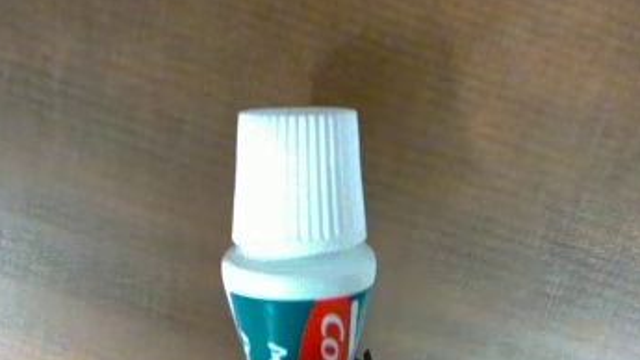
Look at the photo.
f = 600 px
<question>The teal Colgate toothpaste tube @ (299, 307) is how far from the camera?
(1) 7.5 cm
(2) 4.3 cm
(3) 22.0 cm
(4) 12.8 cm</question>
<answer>(1)</answer>
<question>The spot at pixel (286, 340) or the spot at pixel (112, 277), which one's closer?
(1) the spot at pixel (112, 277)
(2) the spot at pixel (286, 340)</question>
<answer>(2)</answer>
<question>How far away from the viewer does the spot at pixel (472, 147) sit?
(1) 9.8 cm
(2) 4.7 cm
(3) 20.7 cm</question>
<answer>(1)</answer>
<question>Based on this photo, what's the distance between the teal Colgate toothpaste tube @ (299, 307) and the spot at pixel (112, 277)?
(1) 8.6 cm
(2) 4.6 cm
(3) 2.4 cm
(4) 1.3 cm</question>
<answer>(2)</answer>
